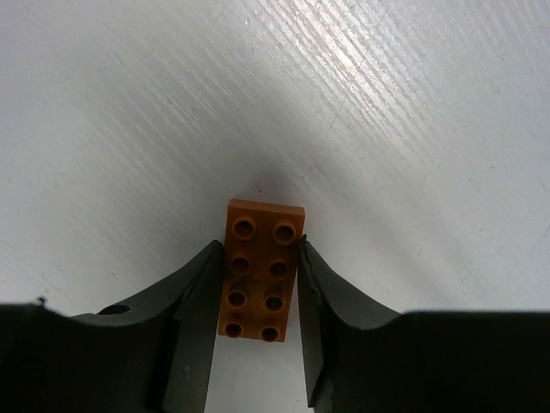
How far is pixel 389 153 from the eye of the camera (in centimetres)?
13.5

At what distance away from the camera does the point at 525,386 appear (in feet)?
0.098

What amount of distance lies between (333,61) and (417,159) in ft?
0.167

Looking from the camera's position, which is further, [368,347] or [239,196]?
[239,196]

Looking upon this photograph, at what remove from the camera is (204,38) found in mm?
122

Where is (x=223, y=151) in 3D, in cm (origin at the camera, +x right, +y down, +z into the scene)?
(-2.1, -2.4, 13.5)

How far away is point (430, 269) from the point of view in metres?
0.152

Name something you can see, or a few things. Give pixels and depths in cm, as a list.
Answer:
- orange brick (266, 225): 13.3 cm

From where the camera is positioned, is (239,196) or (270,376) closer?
(239,196)

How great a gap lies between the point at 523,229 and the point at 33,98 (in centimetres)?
20.9

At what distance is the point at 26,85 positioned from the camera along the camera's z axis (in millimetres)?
127

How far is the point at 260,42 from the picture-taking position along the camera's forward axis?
0.122 metres

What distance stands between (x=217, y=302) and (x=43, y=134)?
0.097 meters

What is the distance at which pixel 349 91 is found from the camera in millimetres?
127

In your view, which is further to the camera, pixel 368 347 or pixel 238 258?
pixel 238 258

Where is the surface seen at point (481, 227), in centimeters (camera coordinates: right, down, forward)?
(9.0, 0.7, 14.5)

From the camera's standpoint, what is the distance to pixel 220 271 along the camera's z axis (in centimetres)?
13.3

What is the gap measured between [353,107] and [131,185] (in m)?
0.095
